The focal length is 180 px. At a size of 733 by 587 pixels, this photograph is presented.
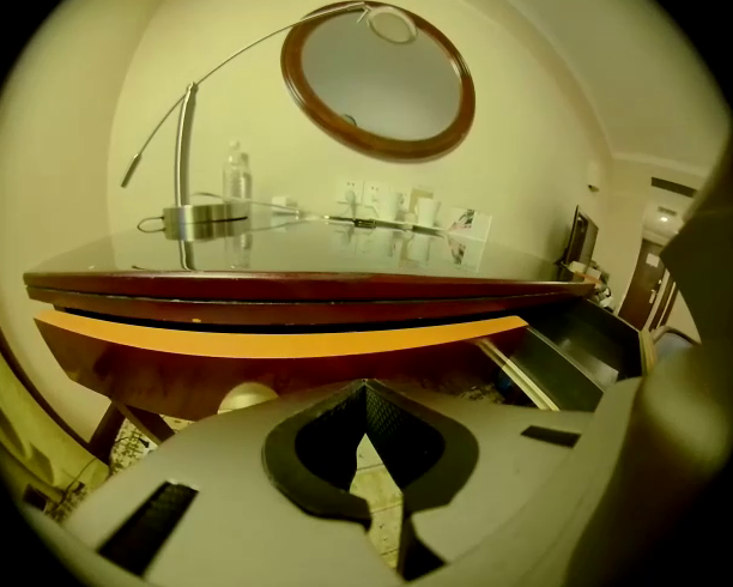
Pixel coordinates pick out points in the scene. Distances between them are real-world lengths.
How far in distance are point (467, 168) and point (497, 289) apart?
80.2 centimetres

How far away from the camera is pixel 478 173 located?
66.1 cm

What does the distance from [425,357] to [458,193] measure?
0.81 m

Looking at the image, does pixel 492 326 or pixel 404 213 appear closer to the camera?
pixel 492 326

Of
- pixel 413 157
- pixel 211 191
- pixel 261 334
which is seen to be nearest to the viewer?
pixel 261 334

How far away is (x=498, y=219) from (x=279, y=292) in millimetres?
1083

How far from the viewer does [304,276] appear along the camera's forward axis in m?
0.10

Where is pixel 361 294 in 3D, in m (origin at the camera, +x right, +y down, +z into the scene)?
(-0.003, 0.000, 0.114)

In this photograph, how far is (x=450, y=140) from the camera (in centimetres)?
56.2

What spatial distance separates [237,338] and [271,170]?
614 millimetres

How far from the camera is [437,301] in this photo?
131 mm

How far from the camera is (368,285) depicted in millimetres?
114

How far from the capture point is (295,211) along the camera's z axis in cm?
52.7

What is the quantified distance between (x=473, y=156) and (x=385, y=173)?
0.45m

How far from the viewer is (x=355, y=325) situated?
120 millimetres

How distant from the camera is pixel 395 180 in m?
0.60

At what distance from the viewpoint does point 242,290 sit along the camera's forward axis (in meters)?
0.10

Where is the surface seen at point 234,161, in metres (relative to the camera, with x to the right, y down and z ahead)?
(-0.424, -0.426, 0.421)

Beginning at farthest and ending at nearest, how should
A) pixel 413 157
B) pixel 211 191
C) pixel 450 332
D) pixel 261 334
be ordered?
pixel 413 157 → pixel 211 191 → pixel 450 332 → pixel 261 334

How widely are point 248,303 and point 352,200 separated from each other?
0.59 meters

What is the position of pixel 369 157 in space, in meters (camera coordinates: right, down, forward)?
(0.013, -0.474, 0.542)

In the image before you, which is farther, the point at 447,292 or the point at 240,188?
the point at 240,188
